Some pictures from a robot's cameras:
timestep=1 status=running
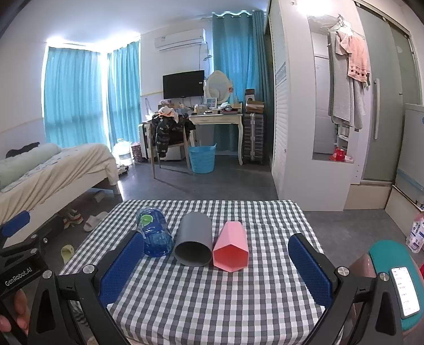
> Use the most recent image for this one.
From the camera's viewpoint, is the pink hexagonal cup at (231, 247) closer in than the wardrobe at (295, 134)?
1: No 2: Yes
2: Yes
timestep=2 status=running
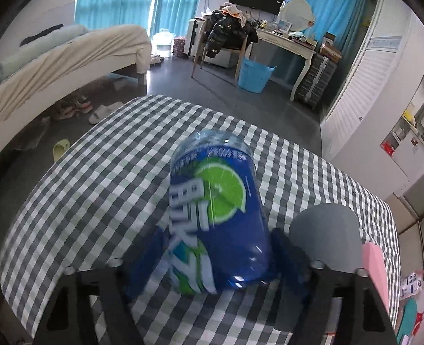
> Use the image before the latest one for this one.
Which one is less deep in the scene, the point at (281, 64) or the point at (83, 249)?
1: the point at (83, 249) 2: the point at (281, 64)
1: the point at (83, 249)
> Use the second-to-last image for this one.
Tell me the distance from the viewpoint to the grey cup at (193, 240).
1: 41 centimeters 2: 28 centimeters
2: 28 centimeters
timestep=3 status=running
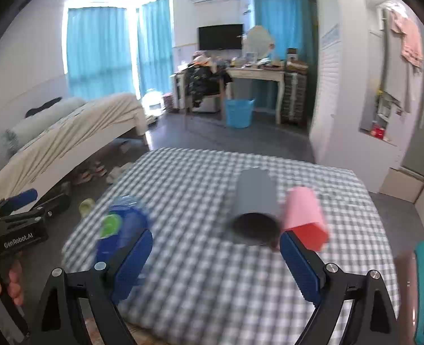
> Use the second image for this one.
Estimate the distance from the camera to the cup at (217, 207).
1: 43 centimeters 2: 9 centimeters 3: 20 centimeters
2: 9 centimeters
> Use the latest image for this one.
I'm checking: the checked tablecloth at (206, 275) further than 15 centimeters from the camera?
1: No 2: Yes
2: Yes
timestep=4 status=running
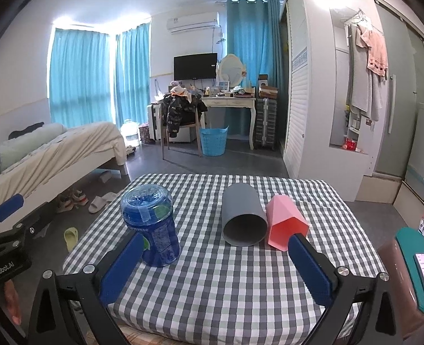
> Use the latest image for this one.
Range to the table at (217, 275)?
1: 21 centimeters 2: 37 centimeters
1: 21 centimeters
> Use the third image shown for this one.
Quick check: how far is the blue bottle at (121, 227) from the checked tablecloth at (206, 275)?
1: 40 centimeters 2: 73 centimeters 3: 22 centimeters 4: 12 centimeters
4: 12 centimeters
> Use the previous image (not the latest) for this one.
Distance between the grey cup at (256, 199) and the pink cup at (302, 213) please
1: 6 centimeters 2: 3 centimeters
1: 6 centimeters
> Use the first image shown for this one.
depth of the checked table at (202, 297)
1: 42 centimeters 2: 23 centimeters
2: 23 centimeters
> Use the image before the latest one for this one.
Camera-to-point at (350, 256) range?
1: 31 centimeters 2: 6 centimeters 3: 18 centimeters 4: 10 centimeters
3: 18 centimeters
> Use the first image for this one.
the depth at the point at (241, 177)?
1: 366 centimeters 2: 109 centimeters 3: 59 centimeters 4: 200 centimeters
4: 200 centimeters
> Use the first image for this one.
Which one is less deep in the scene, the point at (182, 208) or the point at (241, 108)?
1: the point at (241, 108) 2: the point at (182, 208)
2: the point at (182, 208)
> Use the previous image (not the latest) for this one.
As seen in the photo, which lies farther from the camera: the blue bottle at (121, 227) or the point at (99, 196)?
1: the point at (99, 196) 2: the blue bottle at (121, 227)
1: the point at (99, 196)
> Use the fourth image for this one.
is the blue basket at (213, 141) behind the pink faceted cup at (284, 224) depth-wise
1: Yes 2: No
1: Yes
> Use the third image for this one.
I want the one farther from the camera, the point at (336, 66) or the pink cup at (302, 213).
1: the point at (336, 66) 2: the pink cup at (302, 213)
1: the point at (336, 66)
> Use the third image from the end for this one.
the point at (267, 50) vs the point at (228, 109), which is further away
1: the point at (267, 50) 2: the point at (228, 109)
1: the point at (267, 50)
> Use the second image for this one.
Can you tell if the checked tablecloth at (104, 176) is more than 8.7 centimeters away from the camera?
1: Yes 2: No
1: Yes
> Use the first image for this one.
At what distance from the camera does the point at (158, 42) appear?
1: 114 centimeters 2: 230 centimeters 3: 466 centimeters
2: 230 centimeters
